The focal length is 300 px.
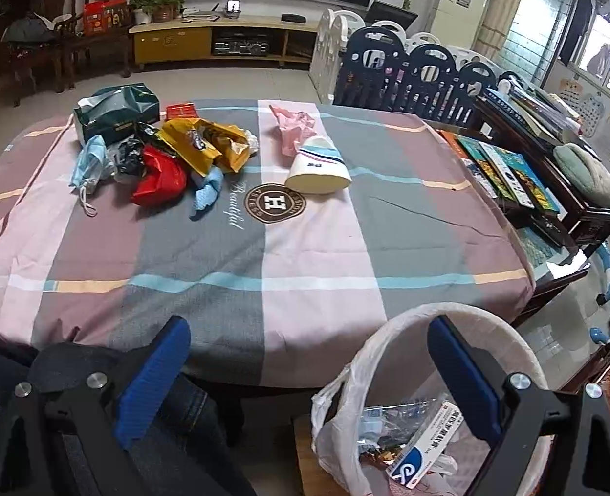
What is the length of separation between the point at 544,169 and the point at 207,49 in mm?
2258

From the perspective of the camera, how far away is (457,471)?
30.9 cm

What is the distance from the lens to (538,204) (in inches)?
18.96

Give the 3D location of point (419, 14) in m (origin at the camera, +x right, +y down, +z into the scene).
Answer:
(1.131, -2.290, 2.139)

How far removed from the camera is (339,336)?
0.973ft

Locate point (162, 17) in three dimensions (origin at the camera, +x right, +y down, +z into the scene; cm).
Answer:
(-110.4, -174.4, 160.0)

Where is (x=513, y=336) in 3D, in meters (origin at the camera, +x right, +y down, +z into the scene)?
(0.266, 0.117, 0.304)

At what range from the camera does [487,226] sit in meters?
0.445

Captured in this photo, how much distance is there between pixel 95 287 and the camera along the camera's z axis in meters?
0.269

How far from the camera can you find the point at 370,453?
0.357m

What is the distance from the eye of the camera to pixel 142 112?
0.440 m

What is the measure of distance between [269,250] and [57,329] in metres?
0.258

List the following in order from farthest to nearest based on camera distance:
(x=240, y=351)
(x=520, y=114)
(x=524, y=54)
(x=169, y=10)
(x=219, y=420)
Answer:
(x=524, y=54)
(x=169, y=10)
(x=520, y=114)
(x=240, y=351)
(x=219, y=420)

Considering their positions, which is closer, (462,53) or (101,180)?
(101,180)

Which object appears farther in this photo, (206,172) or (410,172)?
(410,172)

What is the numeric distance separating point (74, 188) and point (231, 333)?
33.6cm

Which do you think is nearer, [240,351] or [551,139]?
[240,351]

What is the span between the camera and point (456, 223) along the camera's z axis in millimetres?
439

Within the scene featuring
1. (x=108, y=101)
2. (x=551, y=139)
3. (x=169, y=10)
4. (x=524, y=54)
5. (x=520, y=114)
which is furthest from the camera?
(x=524, y=54)

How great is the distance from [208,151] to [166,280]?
17.4 centimetres

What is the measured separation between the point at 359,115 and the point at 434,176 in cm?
24.0

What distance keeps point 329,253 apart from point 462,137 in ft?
1.700

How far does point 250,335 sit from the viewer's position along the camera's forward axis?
278mm
